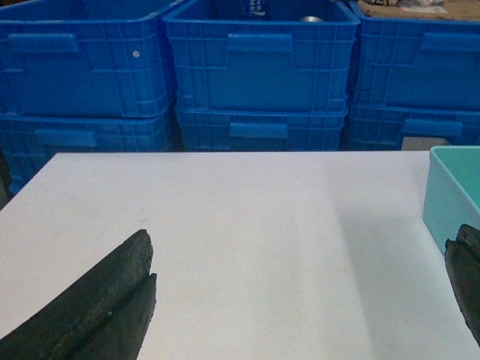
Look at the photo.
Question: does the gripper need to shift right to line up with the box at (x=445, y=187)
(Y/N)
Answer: Y.

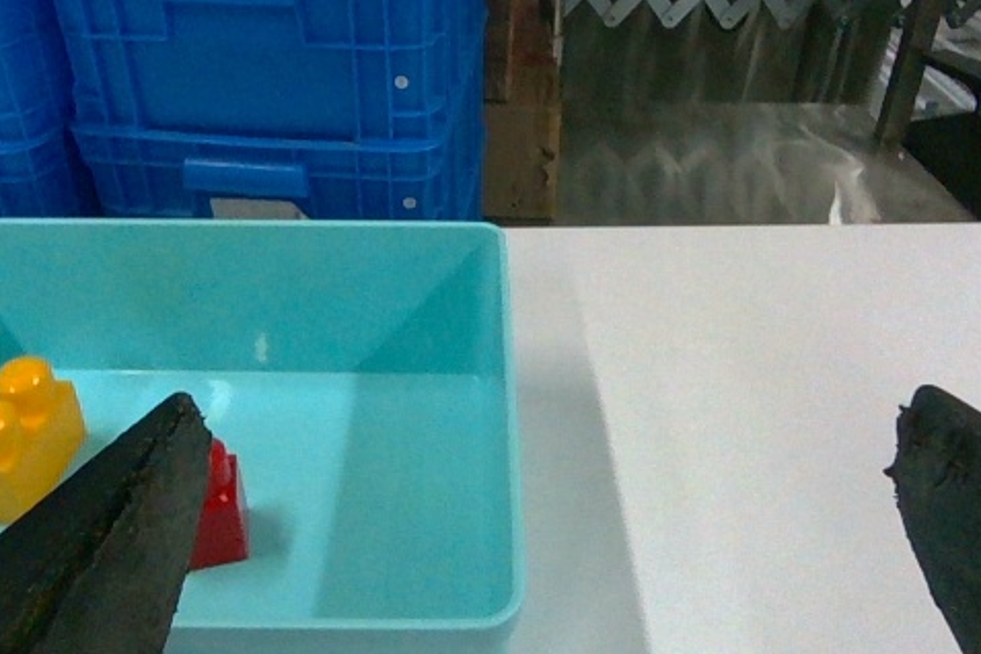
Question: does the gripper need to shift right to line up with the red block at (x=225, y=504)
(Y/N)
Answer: N.

